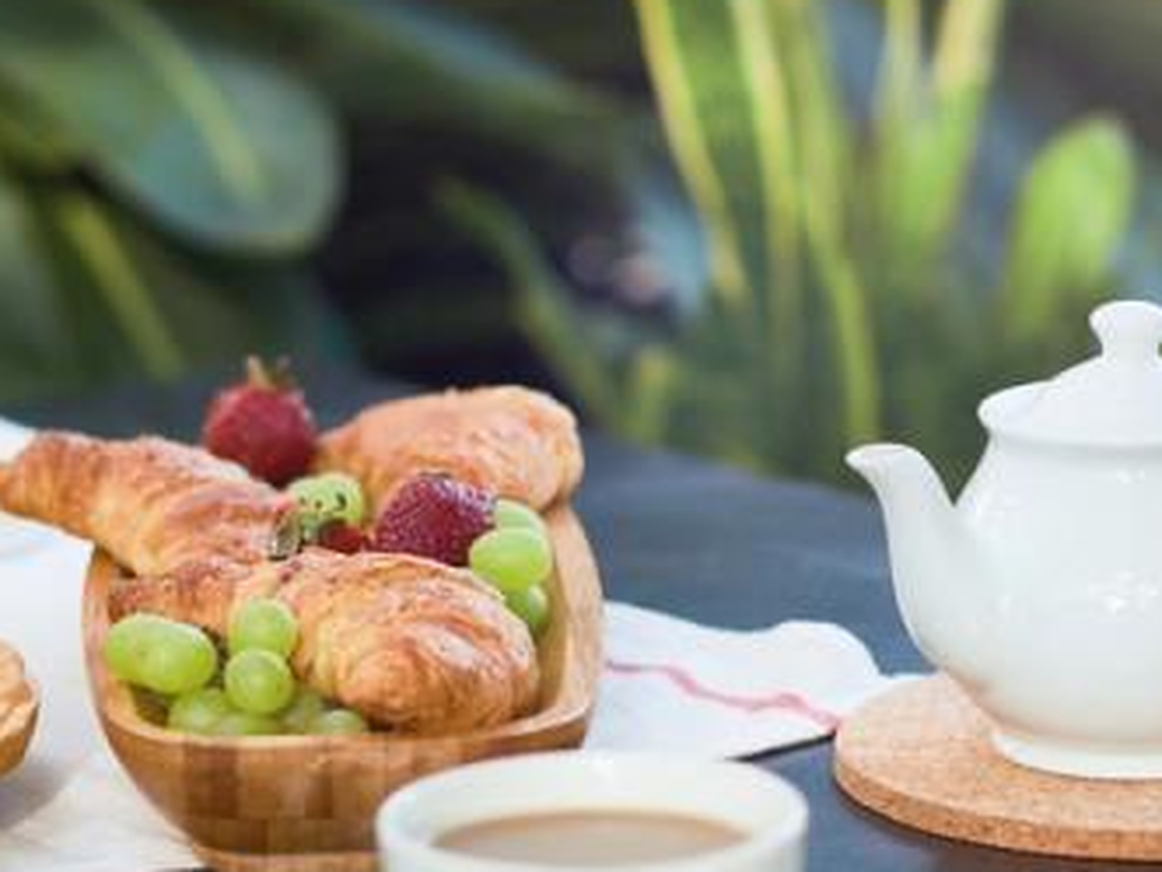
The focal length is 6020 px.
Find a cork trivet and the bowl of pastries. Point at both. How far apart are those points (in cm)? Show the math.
Cork trivet: at (1132, 821), depth: about 159.3 cm
Bowl of pastries: at (327, 607), depth: about 160.4 cm
Difference in the image plane: about 22.1 cm
Depth difference = 160.4 - 159.3 = 1.1 cm
Distance = sqrt(difference in the image plane^2 + depth difference^2) = sqrt(22.1^2 + 1.1^2) = 22.1 cm
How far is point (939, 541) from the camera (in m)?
1.627
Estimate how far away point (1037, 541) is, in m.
1.617
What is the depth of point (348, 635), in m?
1.588
